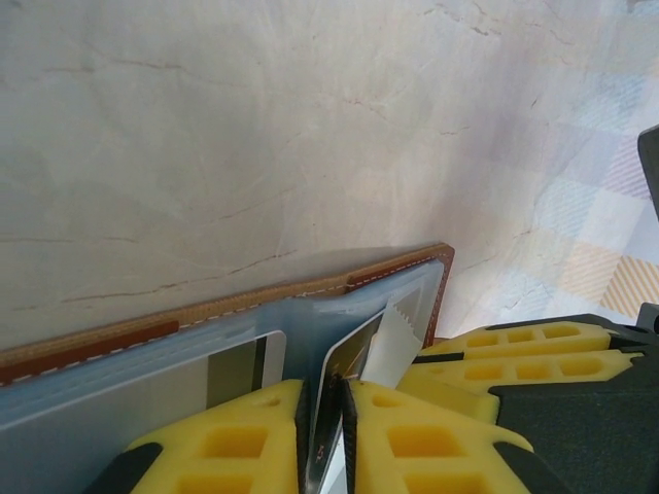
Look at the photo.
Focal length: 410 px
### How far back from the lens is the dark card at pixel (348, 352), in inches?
around 3.7 in

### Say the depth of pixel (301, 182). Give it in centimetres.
around 8.2 cm

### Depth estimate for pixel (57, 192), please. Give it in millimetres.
around 52 mm

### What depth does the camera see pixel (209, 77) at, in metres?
around 0.061 m

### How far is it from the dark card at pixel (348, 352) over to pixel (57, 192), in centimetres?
around 6.5 cm

